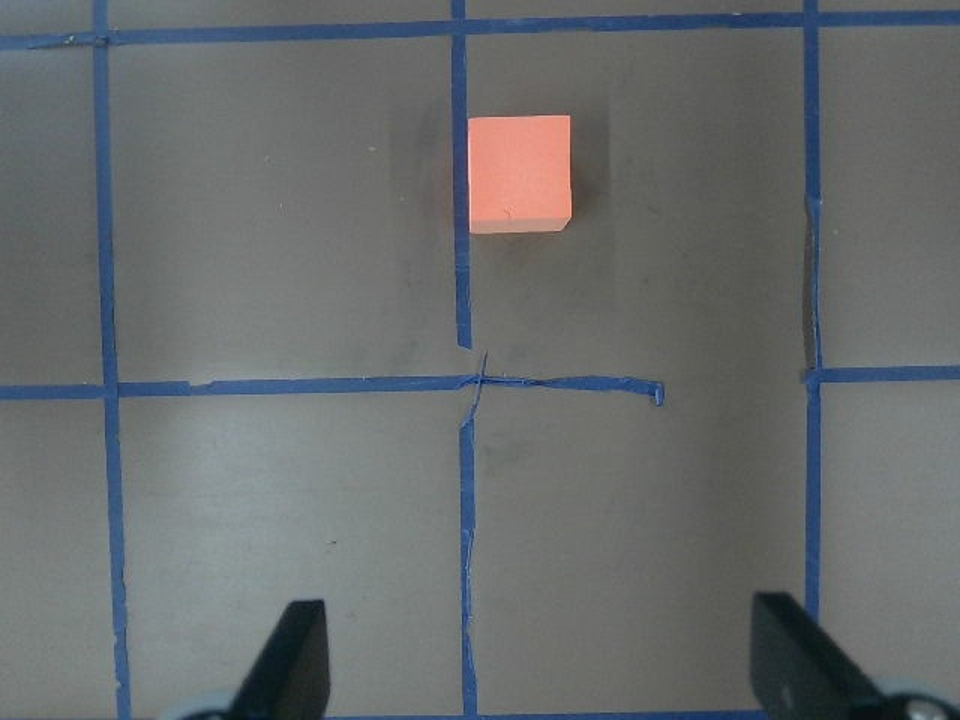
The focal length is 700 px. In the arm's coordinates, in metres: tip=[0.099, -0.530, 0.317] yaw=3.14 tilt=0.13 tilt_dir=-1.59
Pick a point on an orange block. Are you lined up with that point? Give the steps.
Orange block: pixel (521, 171)
Going straight down, the gripper lands at: (504, 456)
Error right in the image ≈ 0.012 m
Error up in the image ≈ 0.176 m
Image right, in the arm's axes = (cos(yaw), sin(yaw)) = (cos(3.14), sin(3.14)) = (-1.000, 0.002)
Image up, in the arm's axes = (-sin(yaw), cos(yaw)) = (-0.002, -1.000)
Move = error right · image right + error up · image up = 0.012 · (-1.000, 0.002) + 0.176 · (-0.002, -1.000) = (-0.012, -0.176) m
Goal = tip + move = (0.099, -0.530) + (-0.012, -0.176) = (0.087, -0.706) m
Length of the move = √((-0.012)² + (-0.176)²) = 0.176 m
Lined up (within 0.02 m)? 0.176 ≥ 0.02, so no
